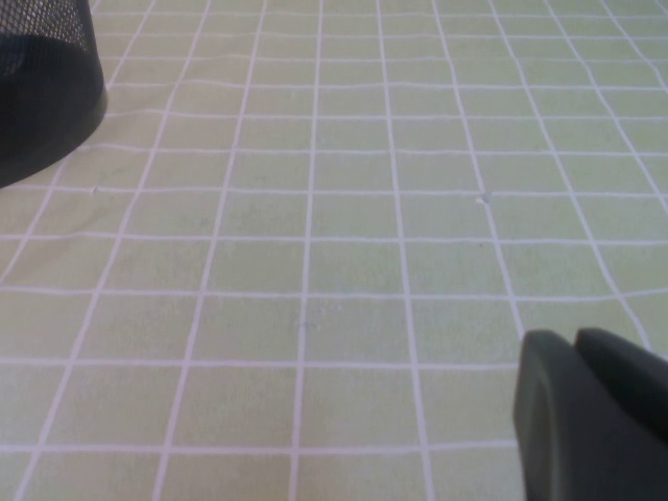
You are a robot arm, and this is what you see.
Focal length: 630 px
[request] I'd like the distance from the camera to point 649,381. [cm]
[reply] 9.4
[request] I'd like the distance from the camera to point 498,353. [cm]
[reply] 32.1
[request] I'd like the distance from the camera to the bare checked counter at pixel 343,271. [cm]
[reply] 36.6
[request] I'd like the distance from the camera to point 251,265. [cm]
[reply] 36.9
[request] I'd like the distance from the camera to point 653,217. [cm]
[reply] 40.8
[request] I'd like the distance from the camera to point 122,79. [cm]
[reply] 53.9
